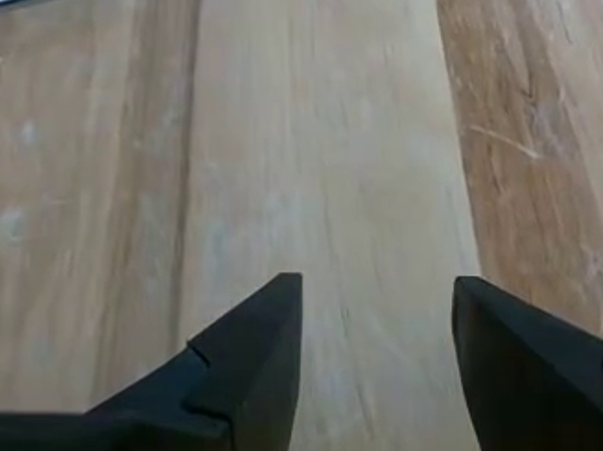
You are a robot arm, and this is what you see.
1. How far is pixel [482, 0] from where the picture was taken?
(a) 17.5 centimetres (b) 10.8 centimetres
(a) 17.5 centimetres
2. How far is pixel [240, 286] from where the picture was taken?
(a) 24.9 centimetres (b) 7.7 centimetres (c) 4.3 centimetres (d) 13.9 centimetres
(d) 13.9 centimetres
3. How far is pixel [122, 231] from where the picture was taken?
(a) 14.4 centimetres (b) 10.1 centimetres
(a) 14.4 centimetres
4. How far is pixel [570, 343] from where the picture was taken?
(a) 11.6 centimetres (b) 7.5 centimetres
(b) 7.5 centimetres
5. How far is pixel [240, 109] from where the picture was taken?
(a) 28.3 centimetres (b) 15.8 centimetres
(b) 15.8 centimetres
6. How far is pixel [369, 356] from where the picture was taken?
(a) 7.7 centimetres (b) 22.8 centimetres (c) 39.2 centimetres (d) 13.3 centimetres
(d) 13.3 centimetres
